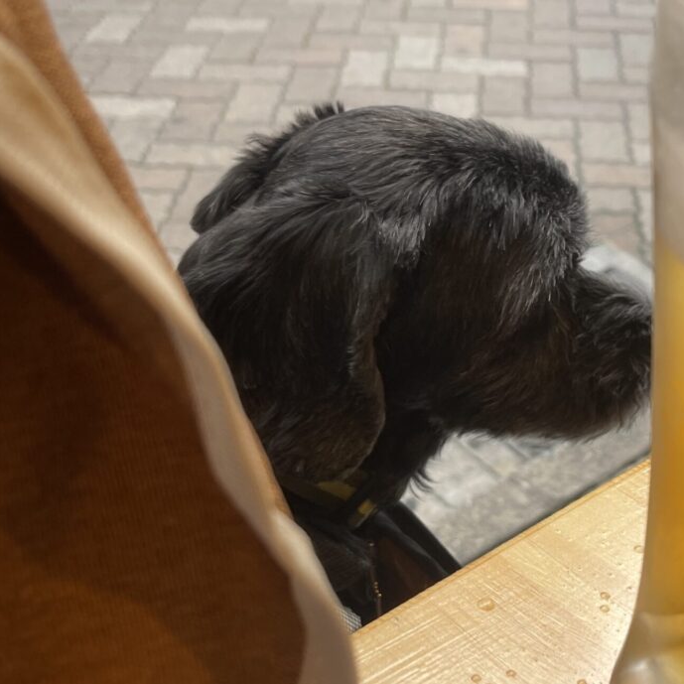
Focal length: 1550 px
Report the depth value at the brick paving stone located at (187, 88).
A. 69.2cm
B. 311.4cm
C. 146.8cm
B.

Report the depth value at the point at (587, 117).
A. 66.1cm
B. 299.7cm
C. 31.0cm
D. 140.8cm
B.

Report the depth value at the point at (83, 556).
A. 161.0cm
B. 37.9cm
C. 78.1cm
C.

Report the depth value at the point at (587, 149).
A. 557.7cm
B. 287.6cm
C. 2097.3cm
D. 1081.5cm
B.

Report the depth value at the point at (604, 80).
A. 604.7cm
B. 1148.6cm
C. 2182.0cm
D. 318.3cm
D.

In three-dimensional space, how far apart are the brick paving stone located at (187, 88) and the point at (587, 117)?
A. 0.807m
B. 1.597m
A.

